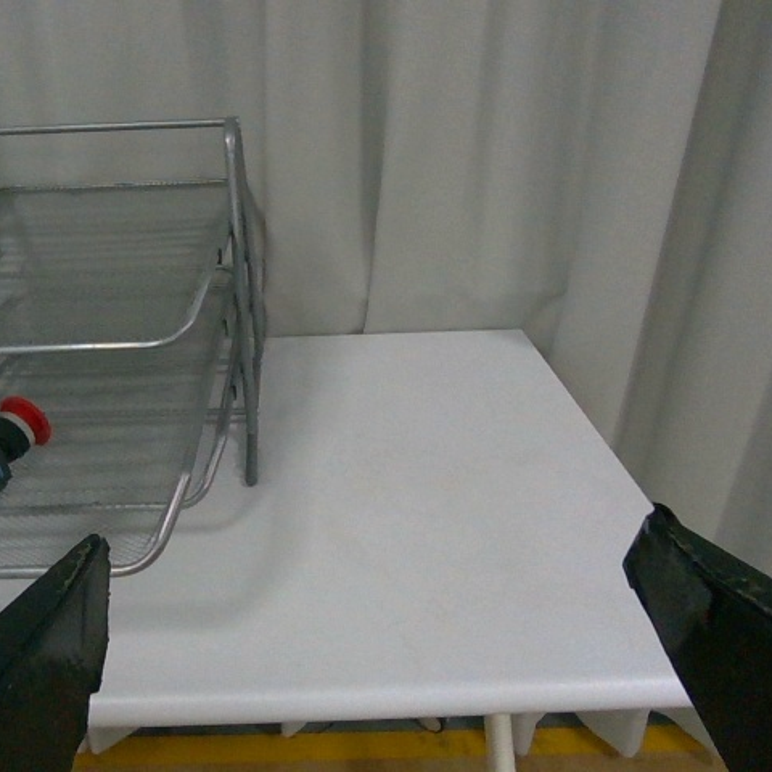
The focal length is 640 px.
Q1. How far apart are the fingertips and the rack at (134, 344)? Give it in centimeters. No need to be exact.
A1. 32

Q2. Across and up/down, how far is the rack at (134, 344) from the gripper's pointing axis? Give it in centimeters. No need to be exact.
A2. left by 11, down by 10

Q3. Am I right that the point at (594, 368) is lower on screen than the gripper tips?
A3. no

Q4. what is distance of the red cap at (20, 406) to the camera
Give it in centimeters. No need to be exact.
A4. 40

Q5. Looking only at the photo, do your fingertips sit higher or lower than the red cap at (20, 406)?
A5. lower

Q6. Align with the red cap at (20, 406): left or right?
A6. left

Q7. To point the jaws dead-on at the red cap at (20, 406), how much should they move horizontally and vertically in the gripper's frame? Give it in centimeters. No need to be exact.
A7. left by 18, down by 14

